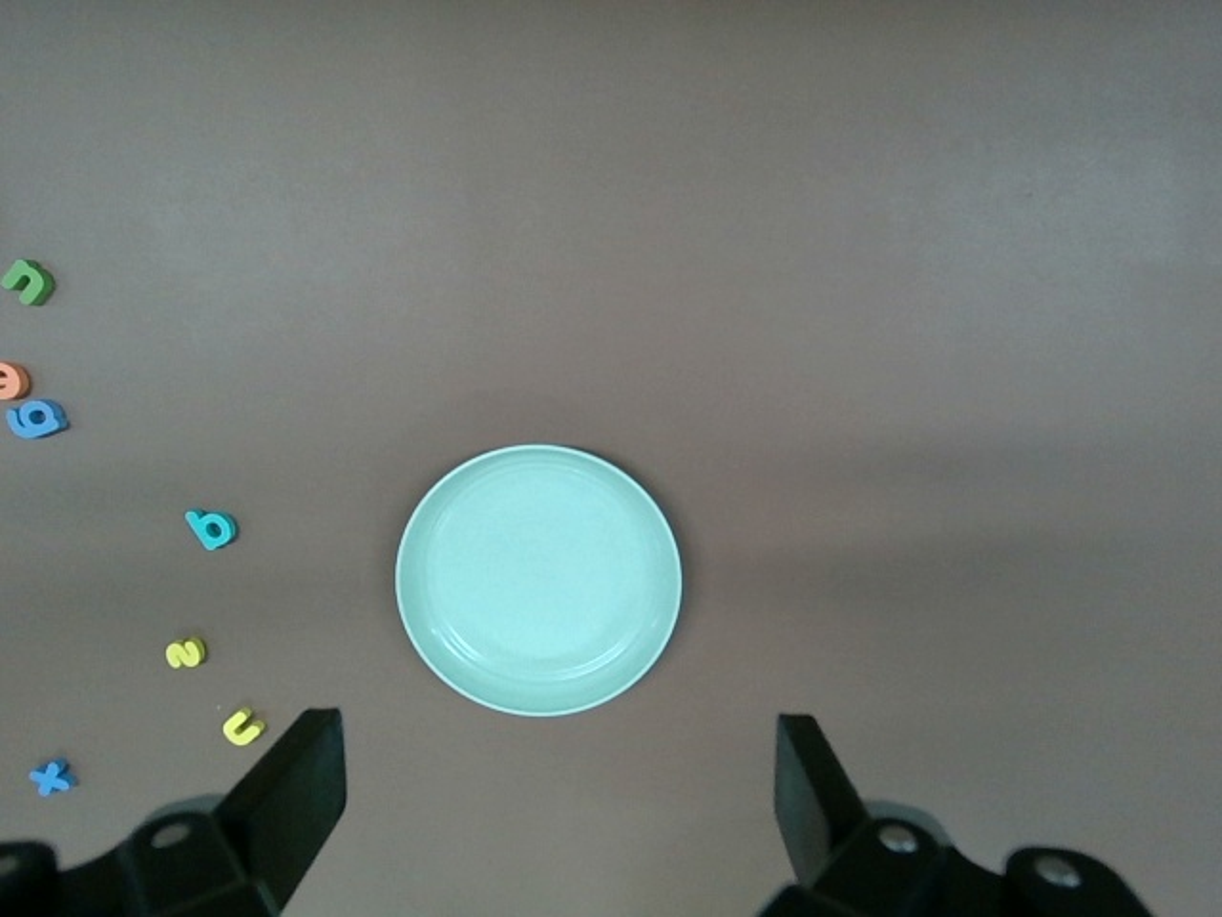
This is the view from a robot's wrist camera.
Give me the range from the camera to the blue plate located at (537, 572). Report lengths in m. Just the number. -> 0.533
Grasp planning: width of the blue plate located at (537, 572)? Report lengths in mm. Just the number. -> 198
